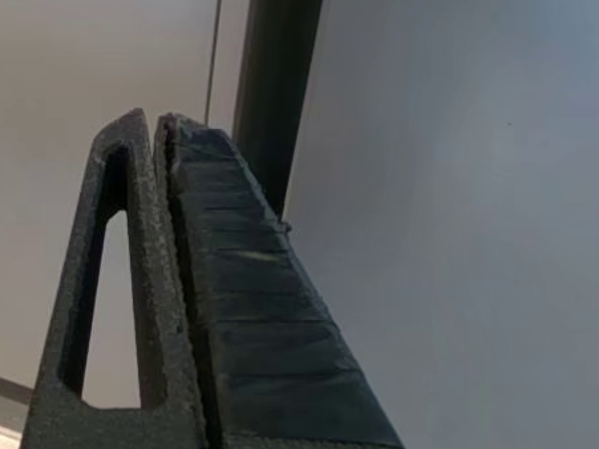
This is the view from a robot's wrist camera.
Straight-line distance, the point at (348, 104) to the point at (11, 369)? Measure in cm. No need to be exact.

55 centimeters.

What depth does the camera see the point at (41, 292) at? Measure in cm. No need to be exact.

76 centimeters.

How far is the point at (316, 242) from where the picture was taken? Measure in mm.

529 millimeters.

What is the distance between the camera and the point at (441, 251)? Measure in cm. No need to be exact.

51 centimeters.

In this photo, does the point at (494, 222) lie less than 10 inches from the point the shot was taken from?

No.

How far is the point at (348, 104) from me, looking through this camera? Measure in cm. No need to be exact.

46 centimeters.

